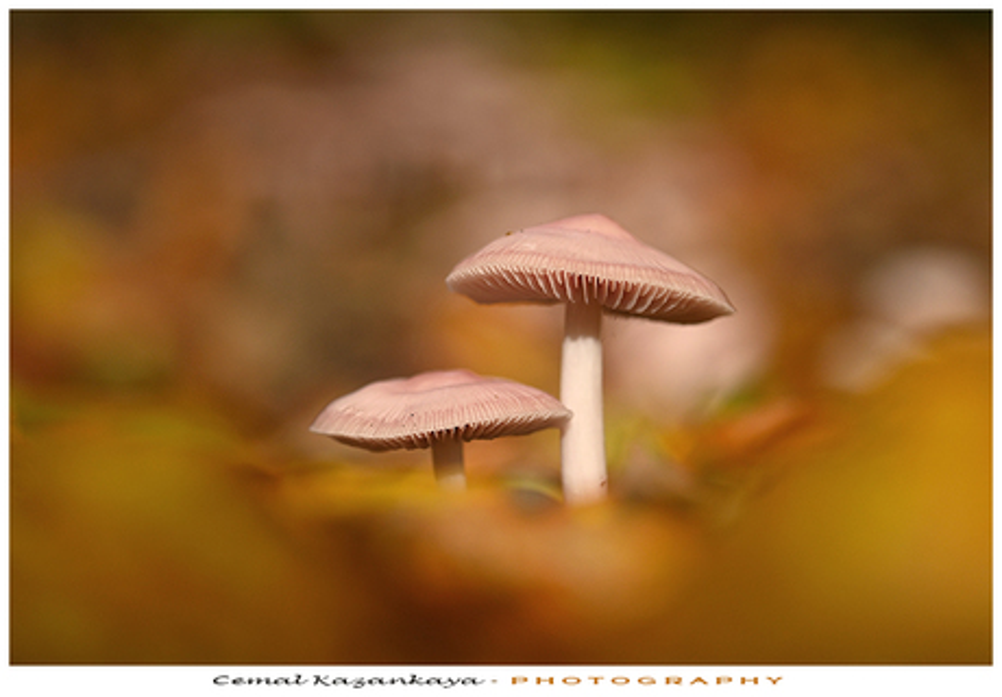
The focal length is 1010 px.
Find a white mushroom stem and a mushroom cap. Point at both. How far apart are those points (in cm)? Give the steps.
White mushroom stem: pixel (582, 406), depth ≈ 16.4 cm
Mushroom cap: pixel (589, 273), depth ≈ 14.7 cm
Gap in the image plane ≈ 2.0 cm
Depth gap = 16.4 − 14.7 = 1.7 cm
Total distance = √(gap in the image plane² + depth gap²) = √(2.0² + 1.7²) = 2.6 cm
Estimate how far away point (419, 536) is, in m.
0.152
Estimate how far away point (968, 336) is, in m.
0.169
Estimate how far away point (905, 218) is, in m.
0.191
